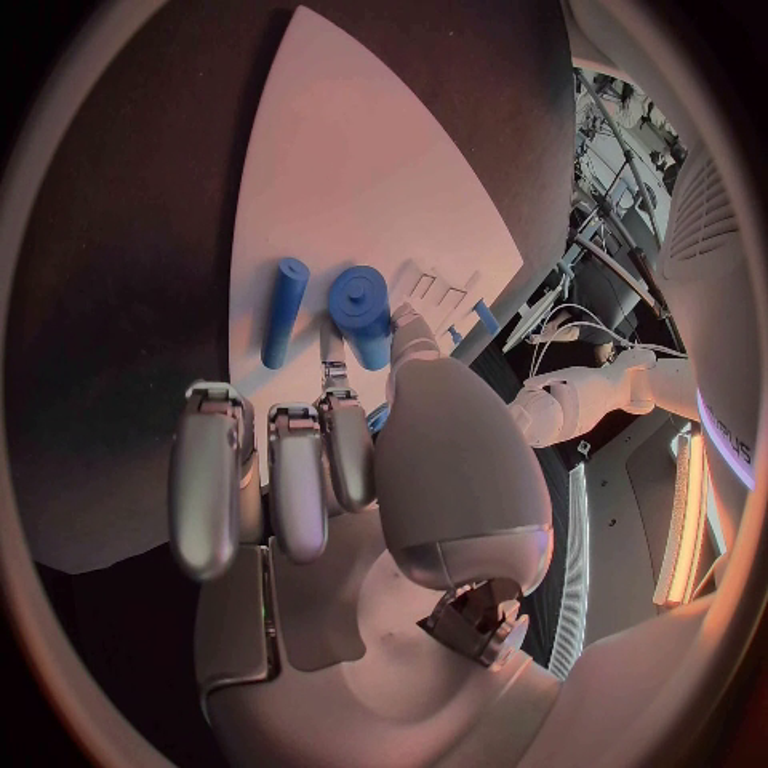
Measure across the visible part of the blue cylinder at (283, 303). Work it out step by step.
True size ≈ 4.6 cm
Edges: (265, 363), (297, 259)
Size in pixels = sqrt((297 - 265)^2 + (363 - 259)^2) = 109 px
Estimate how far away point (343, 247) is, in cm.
10.0
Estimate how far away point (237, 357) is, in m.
0.105
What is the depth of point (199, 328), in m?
0.080
